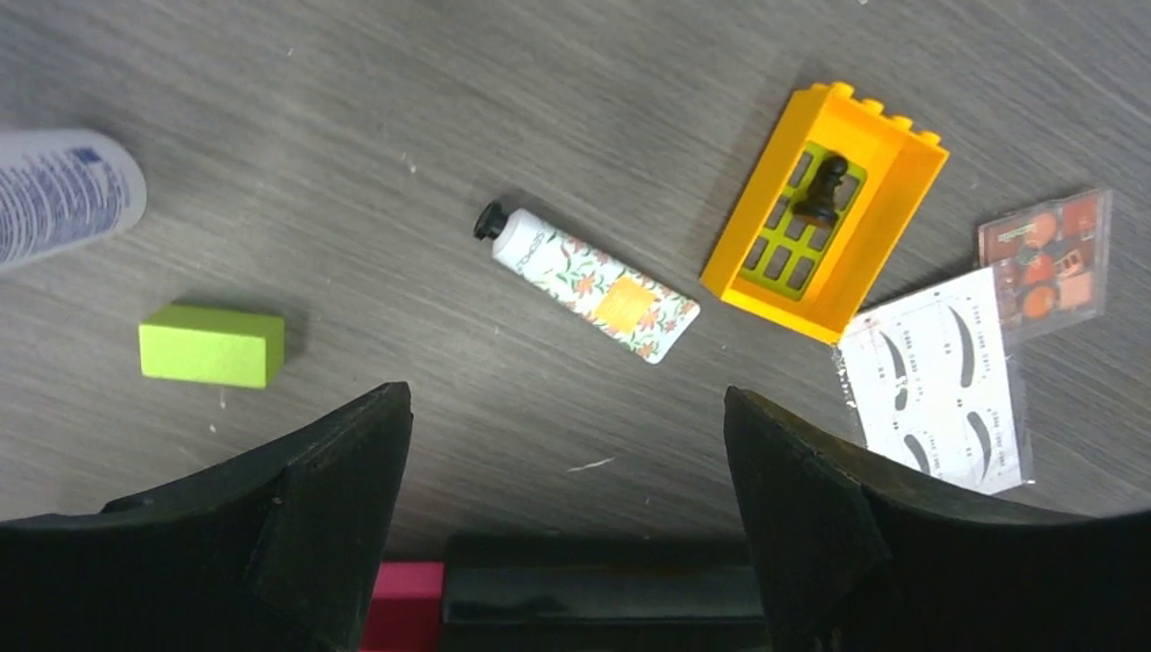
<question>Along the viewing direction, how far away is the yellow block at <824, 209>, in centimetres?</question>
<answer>approximately 26.6cm</answer>
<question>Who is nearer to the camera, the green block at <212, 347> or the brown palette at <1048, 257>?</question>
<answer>the green block</answer>
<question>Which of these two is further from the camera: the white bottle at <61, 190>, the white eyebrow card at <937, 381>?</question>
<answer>the white eyebrow card</answer>
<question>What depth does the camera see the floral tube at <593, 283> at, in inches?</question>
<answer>approximately 10.6in</answer>
